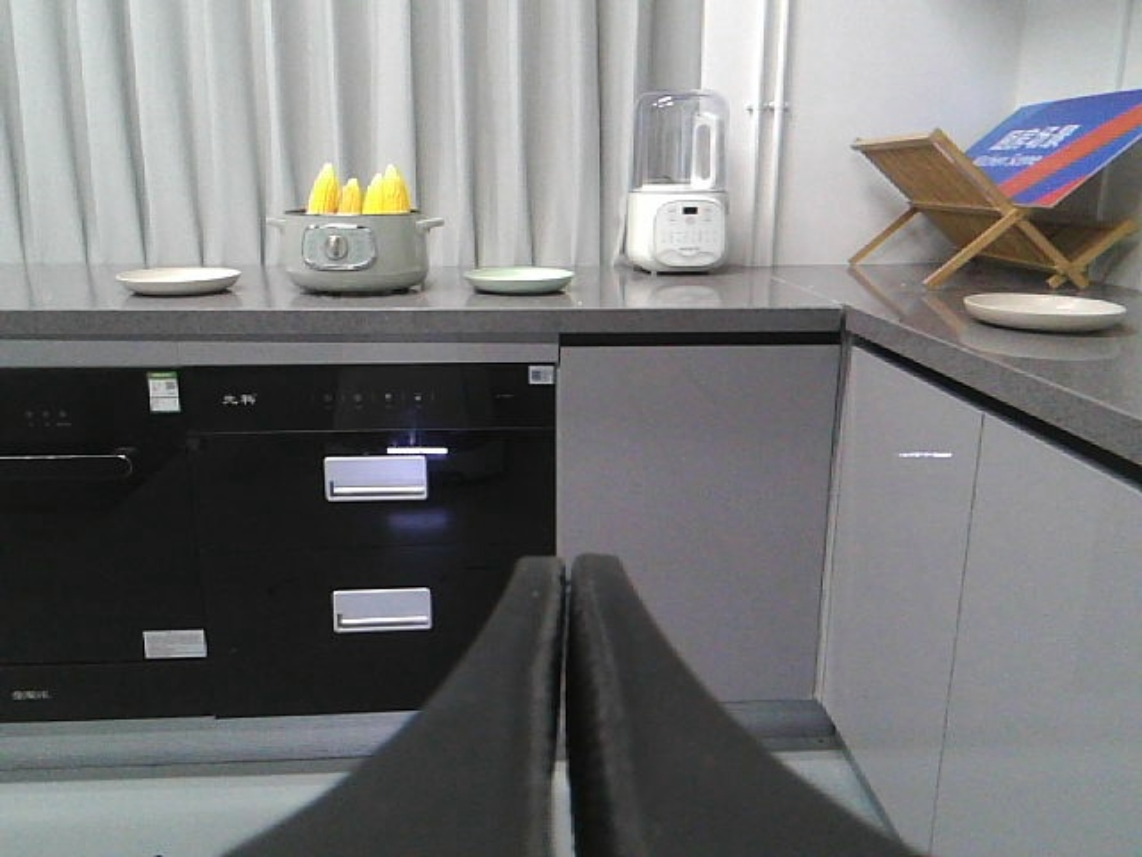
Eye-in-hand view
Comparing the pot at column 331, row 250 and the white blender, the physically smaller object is the pot.
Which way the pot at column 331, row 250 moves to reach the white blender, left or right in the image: right.
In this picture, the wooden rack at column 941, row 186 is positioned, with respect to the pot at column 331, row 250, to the right.
